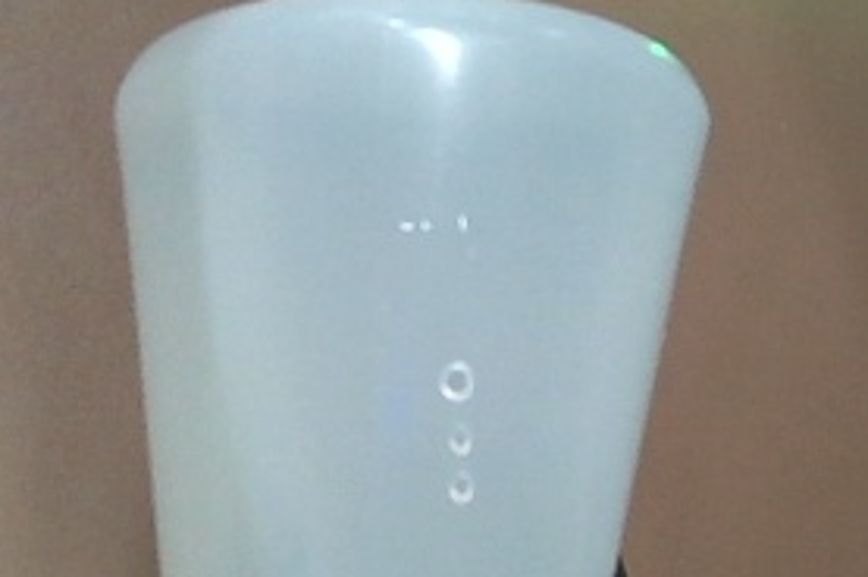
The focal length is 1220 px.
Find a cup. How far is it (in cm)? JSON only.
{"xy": [405, 202], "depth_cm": 13.4}
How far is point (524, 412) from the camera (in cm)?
13.6
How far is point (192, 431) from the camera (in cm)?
13.6
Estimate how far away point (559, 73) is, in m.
0.14
